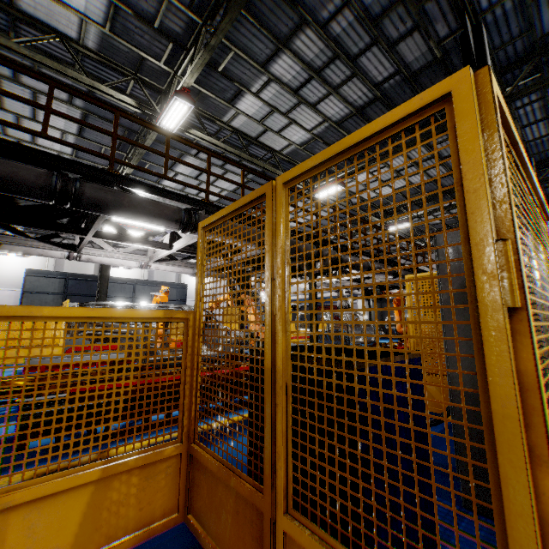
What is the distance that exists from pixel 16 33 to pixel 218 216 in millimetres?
10539

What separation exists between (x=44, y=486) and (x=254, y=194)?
2058mm

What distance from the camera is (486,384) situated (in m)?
0.80

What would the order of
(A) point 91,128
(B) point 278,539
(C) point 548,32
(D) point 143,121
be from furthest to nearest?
(C) point 548,32
(D) point 143,121
(A) point 91,128
(B) point 278,539

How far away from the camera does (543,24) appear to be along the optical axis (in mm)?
7262

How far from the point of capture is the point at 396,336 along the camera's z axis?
3.33 ft

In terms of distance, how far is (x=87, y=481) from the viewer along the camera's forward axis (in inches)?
64.7

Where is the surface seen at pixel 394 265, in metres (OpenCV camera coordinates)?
(5.46, -0.41, 12.53)

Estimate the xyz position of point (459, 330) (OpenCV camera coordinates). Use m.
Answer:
(1.53, 0.46, 2.27)

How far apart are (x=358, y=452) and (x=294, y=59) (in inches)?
395

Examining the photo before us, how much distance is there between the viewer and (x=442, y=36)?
7.57 meters

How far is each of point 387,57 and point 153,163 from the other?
10.8 meters

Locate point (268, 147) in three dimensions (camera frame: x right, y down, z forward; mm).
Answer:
(-249, -5661, 12281)

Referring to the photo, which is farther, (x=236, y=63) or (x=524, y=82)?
(x=524, y=82)

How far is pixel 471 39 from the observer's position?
6016 mm

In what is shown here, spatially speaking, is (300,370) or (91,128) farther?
(91,128)

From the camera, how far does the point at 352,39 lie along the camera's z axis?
7.67m

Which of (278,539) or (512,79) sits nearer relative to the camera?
(278,539)

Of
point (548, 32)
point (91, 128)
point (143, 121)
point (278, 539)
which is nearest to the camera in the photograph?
point (278, 539)

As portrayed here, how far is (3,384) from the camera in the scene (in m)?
5.60

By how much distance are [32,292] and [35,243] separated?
1207cm

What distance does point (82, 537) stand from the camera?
1.62 meters

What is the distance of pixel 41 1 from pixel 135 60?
7.19 ft
